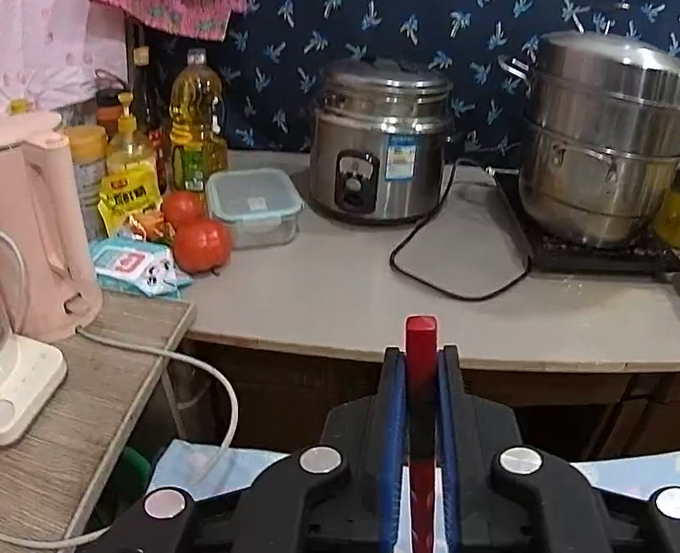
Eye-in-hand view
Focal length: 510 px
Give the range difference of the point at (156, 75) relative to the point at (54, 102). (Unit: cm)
Roughly 21.4 cm
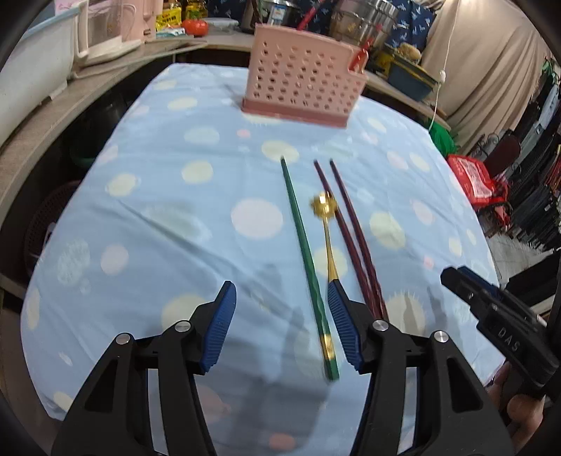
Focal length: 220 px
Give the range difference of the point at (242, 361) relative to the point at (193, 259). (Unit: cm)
Roughly -3.3 cm
